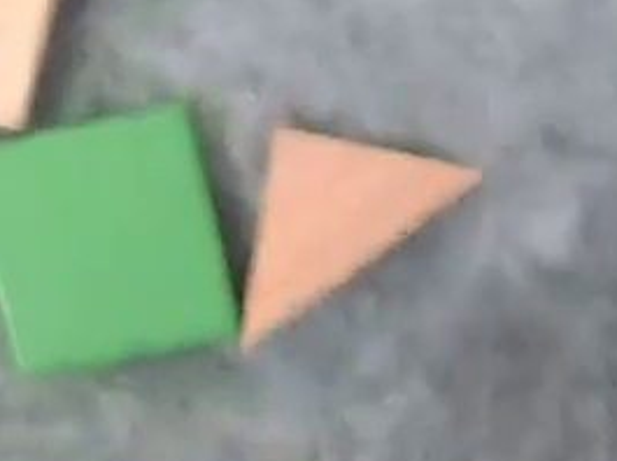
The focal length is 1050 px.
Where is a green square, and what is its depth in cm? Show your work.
Location: (96, 227)
Edges: (72, 128), (123, 360)
Size in the image = sqrt((123 - 72)^2 + (360 - 128)^2) = 238 px
Physical size ≈ 3.6 cm
Depth = focal length * physical size / size in the image = 1050 * 3.6 / 238 = 15.9 cm
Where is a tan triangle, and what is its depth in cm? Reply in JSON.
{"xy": [341, 199], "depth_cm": 16.3}
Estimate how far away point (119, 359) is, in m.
0.164
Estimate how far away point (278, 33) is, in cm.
16.5
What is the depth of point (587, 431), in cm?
18.6
